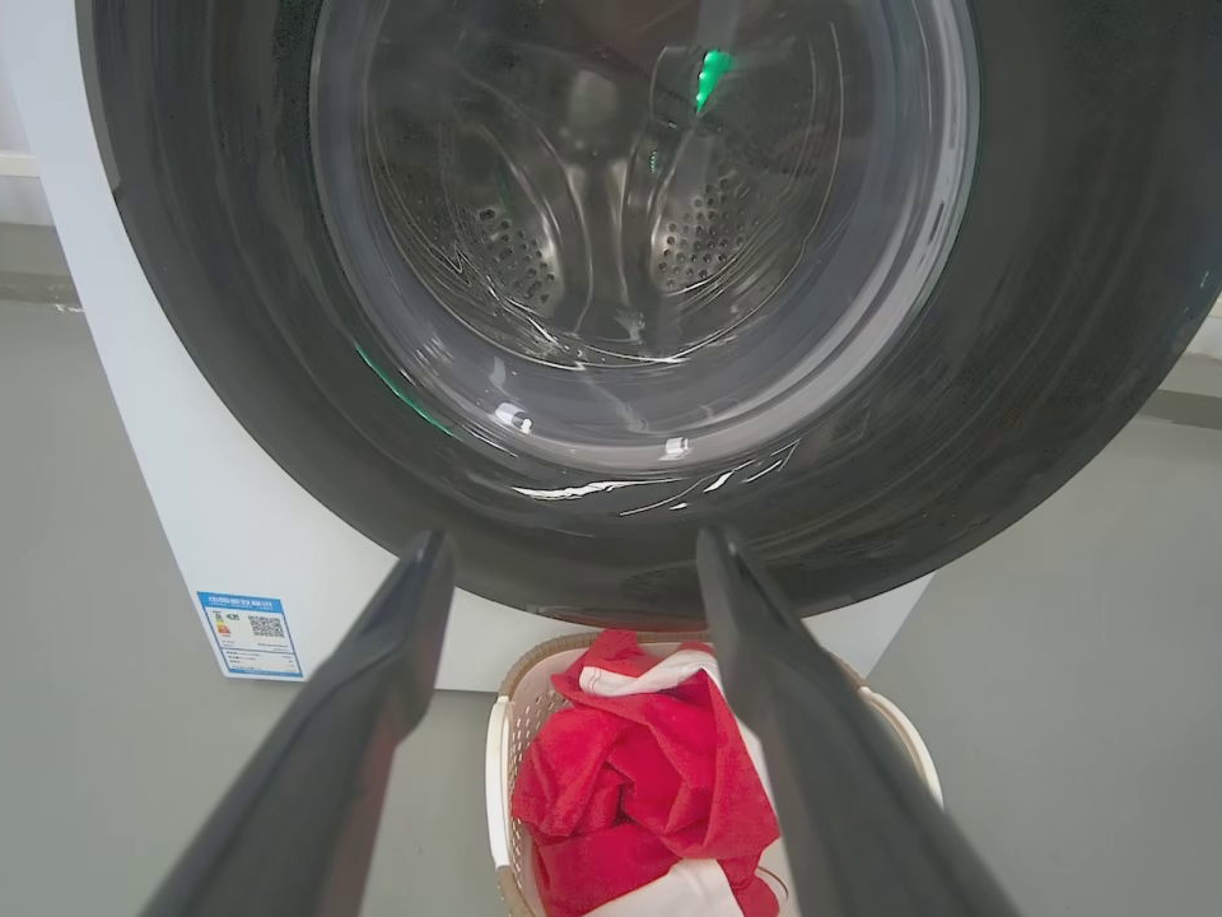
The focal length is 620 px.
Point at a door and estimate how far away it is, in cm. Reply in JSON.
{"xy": [1034, 382], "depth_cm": 28.4}
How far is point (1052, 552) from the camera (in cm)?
82.2
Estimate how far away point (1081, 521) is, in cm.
87.7
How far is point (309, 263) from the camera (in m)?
0.322
